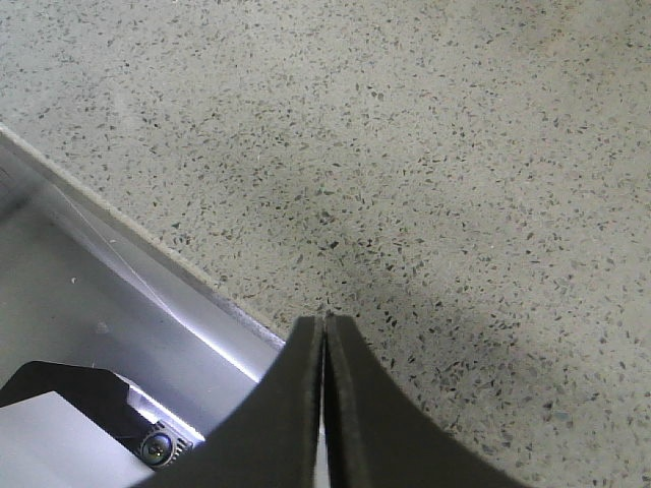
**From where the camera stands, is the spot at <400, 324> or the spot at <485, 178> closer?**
spot at <400, 324>

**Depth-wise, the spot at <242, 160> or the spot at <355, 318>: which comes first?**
spot at <355, 318>

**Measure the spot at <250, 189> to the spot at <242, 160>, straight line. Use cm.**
1.6

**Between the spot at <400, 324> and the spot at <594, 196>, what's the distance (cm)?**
10.5

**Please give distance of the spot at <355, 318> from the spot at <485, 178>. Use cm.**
8.7

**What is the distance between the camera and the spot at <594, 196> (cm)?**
21.9

